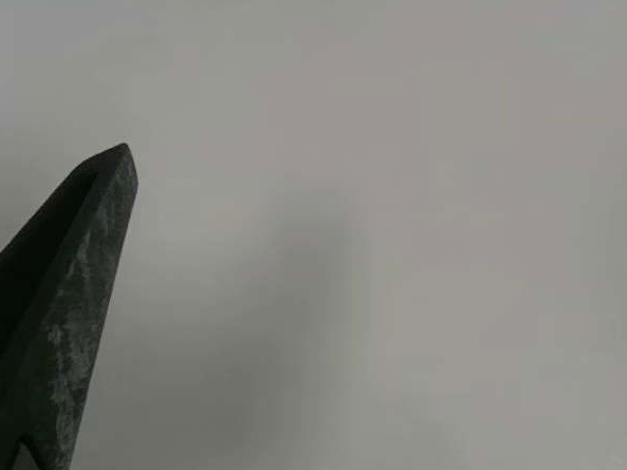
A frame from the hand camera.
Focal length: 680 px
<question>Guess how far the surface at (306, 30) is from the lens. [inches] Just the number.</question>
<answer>11.4</answer>
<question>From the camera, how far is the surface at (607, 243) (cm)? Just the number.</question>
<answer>25.3</answer>
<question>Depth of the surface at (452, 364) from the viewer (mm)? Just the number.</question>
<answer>241</answer>
